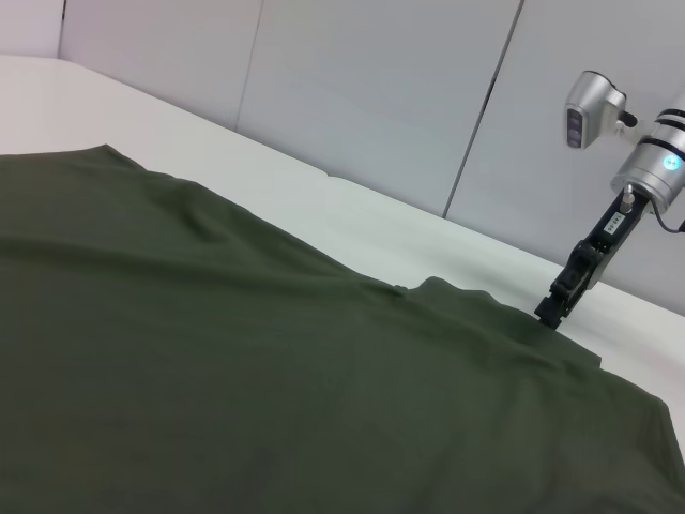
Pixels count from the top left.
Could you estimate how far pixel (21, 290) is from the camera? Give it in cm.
45.6 centimetres.
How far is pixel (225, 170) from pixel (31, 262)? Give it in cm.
39.9 centimetres.
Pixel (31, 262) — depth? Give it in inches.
19.5 inches.
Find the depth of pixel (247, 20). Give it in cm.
104.1 centimetres.
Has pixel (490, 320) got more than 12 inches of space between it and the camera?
Yes.
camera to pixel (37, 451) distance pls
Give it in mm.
327 millimetres.
